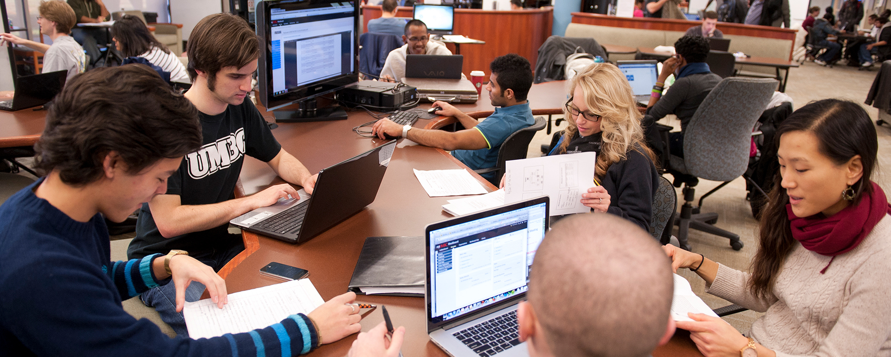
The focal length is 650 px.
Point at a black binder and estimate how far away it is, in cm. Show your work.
Pixel: (390, 264)
Opposite edges: (349, 279), (423, 257)
Size in pixels = sqrt((423 - 349)^2 + (279 - 257)^2) = 77 px
True size: about 16.0 cm
Depth = focal length * true size / size in pixels = 650 * 16.0 / 77 = 135.1 cm
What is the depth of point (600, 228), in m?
0.80
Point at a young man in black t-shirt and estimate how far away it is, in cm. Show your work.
Pixel: (216, 161)
Opposite edges: (176, 329), (245, 24)
Size in pixels = sqrt((245 - 176)^2 + (329 - 24)^2) = 313 px
True size: about 78.9 cm
Depth = focal length * true size / size in pixels = 650 * 78.9 / 313 = 163.8 cm
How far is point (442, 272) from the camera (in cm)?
109.3
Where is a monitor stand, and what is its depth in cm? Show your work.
Pixel: (311, 113)
Opposite edges: (273, 113), (345, 111)
Size in pixels = sqrt((345 - 273)^2 + (113 - 111)^2) = 72 px
True size: about 28.3 cm
Depth = focal length * true size / size in pixels = 650 * 28.3 / 72 = 255.5 cm
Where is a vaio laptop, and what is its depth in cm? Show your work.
Pixel: (323, 199)
Opposite edges: (245, 229), (395, 147)
Size in pixels = sqrt((395 - 245)^2 + (229 - 147)^2) = 171 px
True size: about 39.6 cm
Depth = focal length * true size / size in pixels = 650 * 39.6 / 171 = 150.5 cm
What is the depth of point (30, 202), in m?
0.95
